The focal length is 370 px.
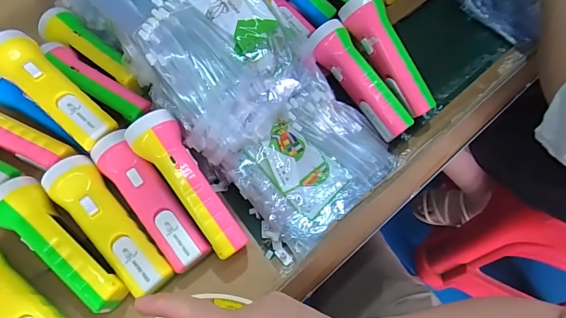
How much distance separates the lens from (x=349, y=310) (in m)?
0.58

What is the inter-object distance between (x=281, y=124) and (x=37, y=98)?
266 mm

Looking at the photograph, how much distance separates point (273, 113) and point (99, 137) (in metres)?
0.19

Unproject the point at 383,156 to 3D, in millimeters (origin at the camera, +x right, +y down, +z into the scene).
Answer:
(123, -3, 455)

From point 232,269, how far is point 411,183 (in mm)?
224

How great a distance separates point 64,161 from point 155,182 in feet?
0.33

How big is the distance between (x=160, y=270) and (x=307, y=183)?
0.576 feet

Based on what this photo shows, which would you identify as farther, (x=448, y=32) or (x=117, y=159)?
(x=448, y=32)

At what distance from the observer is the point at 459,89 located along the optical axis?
511 mm

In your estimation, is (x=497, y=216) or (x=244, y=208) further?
(x=497, y=216)

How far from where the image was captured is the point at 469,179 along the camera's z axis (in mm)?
908

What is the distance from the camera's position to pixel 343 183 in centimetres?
42.1

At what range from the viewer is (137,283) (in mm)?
356

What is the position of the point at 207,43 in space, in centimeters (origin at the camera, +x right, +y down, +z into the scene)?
(-7.7, -11.7, 37.7)

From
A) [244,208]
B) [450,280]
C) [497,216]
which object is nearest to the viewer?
[244,208]

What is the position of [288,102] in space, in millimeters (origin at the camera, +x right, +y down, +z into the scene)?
(6, -62, 410)

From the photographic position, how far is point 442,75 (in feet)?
1.73

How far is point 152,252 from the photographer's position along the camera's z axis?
14.65 inches

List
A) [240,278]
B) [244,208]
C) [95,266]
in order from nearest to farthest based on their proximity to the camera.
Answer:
[95,266] → [240,278] → [244,208]

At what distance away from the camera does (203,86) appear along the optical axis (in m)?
0.37

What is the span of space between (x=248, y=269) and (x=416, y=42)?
1.335 ft

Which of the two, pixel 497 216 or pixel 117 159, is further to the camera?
pixel 497 216

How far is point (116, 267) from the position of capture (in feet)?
1.19
